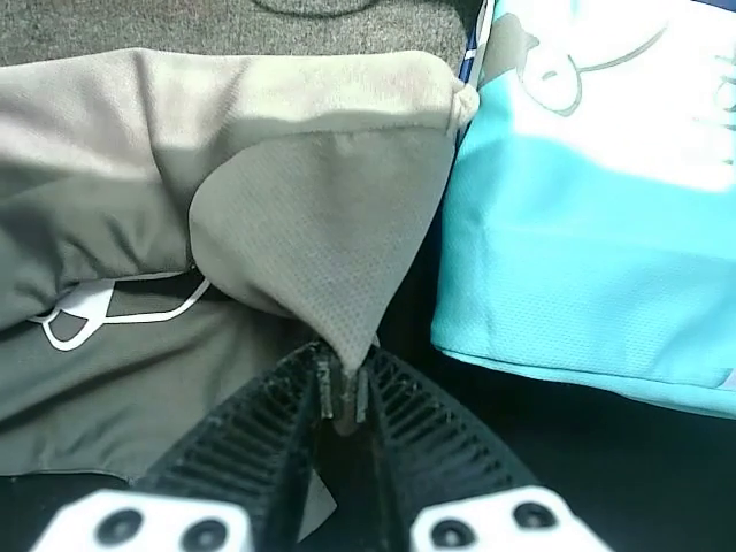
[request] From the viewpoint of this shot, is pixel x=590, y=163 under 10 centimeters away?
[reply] nope
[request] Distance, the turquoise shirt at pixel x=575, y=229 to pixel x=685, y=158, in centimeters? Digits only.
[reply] 5.3
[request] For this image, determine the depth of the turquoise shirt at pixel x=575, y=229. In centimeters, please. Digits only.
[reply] 17.5
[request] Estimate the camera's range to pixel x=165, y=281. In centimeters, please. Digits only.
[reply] 22.1
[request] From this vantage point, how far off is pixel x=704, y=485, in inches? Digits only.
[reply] 10.7
